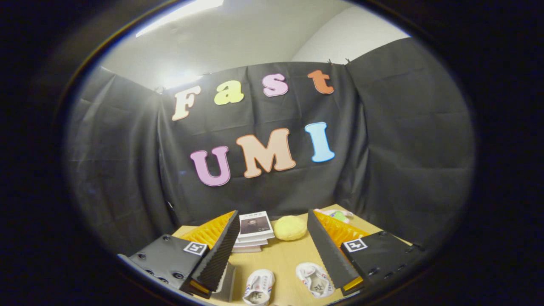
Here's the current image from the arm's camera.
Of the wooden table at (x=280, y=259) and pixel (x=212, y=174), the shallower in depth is the wooden table at (x=280, y=259).
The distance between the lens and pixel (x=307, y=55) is 155.7 cm.
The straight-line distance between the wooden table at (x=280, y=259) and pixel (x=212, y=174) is 80.9 cm.
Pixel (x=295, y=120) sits 99.1 cm from the camera.
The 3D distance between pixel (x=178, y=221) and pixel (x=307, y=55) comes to 288.3 cm.
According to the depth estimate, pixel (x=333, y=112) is 100.4 cm from the camera.
